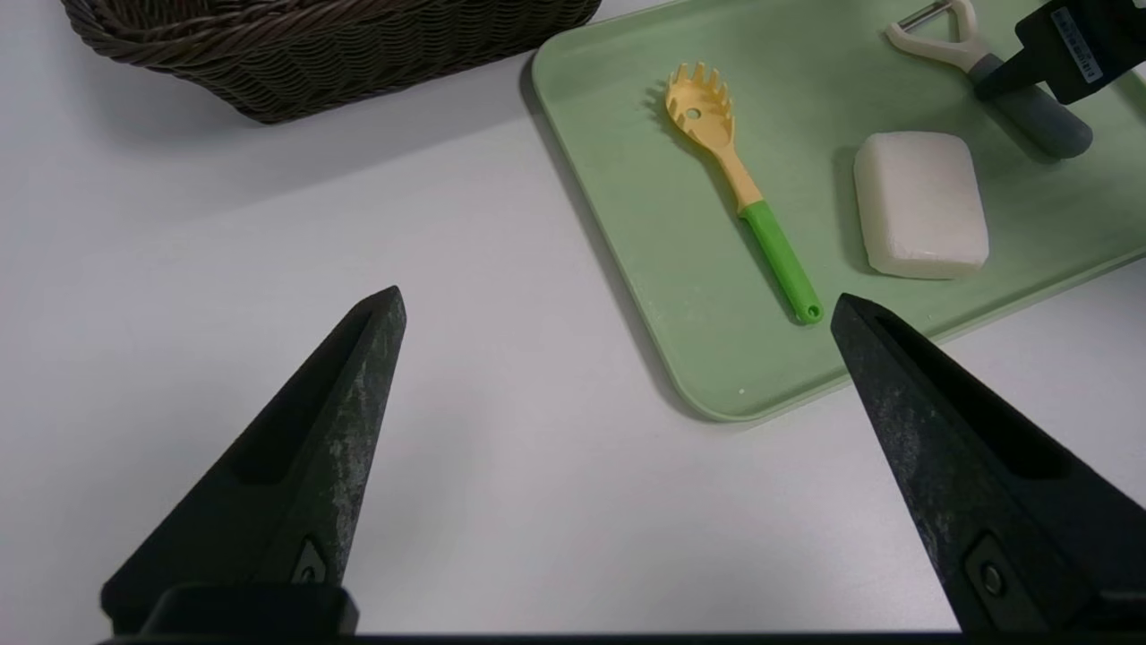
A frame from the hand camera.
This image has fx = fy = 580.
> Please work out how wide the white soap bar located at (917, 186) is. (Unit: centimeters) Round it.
About 6 centimeters across.
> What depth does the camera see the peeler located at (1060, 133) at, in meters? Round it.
Its depth is about 0.35 meters.
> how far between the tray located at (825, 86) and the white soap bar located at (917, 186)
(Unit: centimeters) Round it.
Approximately 10 centimeters.
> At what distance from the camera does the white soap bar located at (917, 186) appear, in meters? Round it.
Close to 0.32 meters.
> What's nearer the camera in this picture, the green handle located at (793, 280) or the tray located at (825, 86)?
The closer one is the green handle.
